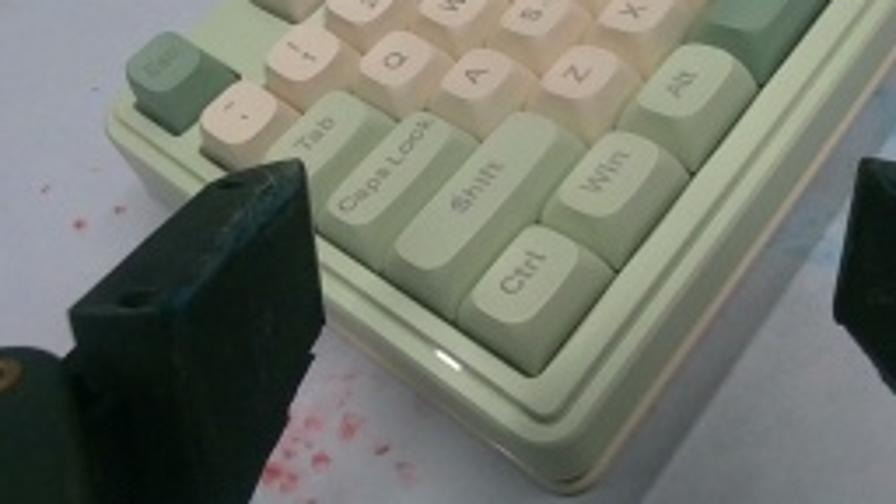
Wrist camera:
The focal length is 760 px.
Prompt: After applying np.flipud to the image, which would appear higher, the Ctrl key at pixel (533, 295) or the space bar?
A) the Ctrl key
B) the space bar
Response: A

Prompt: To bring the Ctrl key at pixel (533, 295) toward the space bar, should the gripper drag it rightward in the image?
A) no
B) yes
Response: B

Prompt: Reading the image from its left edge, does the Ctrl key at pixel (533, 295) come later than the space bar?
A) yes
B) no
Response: B

